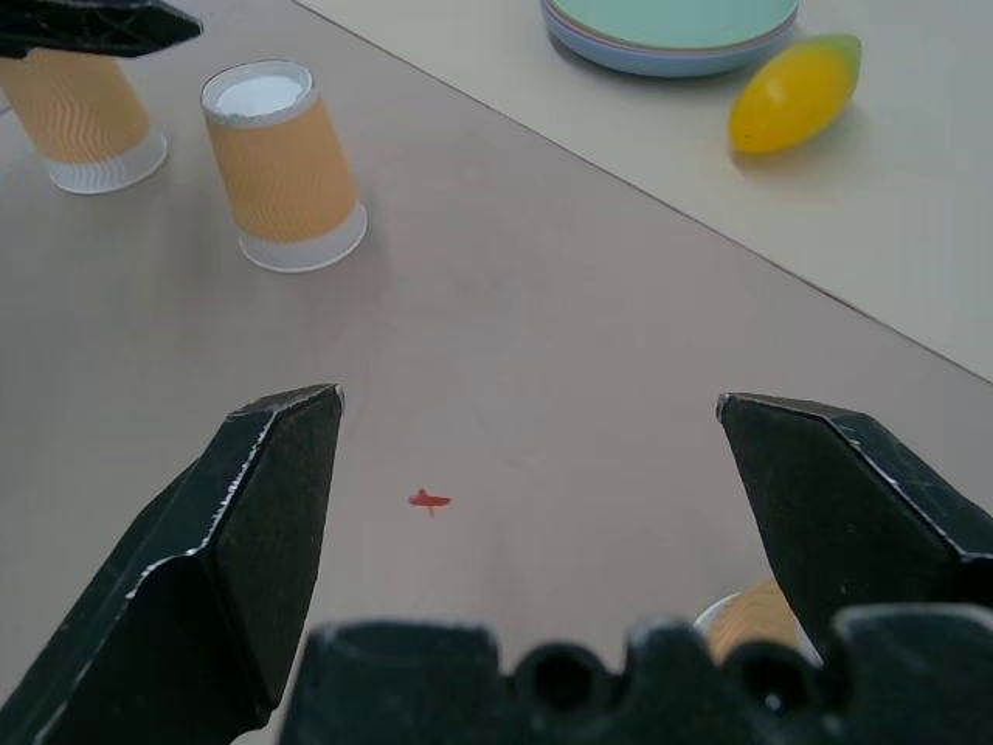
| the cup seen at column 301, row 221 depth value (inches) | 12.3 |
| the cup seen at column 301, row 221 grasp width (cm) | 5.9 |
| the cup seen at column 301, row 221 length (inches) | 4.1 |
